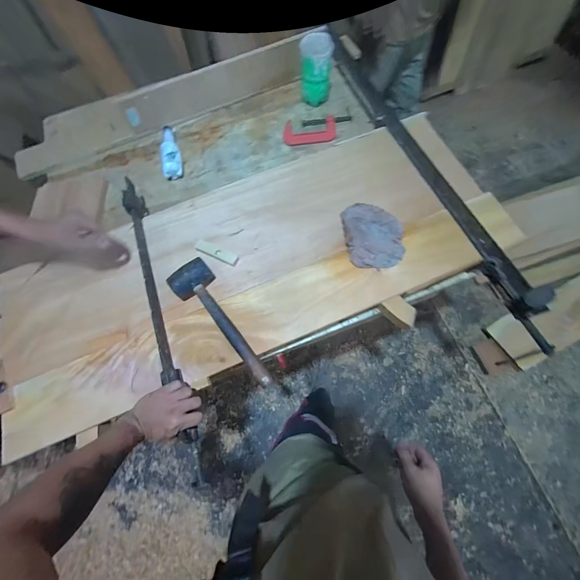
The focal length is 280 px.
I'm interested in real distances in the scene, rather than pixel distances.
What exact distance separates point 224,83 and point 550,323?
5.838ft

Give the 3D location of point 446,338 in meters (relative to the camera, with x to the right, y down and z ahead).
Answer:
(0.792, 0.244, 1.409)

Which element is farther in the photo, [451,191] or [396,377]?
[396,377]

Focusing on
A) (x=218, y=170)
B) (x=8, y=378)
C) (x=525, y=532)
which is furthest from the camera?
(x=525, y=532)

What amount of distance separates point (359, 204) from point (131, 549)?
163.9 cm

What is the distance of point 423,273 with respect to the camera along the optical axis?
0.662 metres

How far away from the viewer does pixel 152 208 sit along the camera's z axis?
81.0cm

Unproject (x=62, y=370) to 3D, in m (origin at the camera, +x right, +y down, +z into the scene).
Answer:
(-0.505, 0.179, 0.618)

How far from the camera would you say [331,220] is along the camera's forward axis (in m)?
0.701

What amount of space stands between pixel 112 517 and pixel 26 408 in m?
0.993

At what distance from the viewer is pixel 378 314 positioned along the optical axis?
2.279 ft

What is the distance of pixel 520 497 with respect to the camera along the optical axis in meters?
1.173

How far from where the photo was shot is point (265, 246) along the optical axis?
2.306 ft

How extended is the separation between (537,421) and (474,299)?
1.980 ft

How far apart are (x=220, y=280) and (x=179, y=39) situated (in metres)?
1.576

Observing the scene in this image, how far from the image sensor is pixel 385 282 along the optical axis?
2.171 ft

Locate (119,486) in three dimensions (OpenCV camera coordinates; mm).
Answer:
(-771, 888, 1260)

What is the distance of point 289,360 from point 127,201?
1010mm

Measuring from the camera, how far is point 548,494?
117.1 centimetres

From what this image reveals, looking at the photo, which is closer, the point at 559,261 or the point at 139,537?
the point at 139,537

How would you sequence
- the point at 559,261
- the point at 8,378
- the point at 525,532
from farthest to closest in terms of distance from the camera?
the point at 559,261 > the point at 525,532 > the point at 8,378

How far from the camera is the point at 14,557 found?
23.3 centimetres
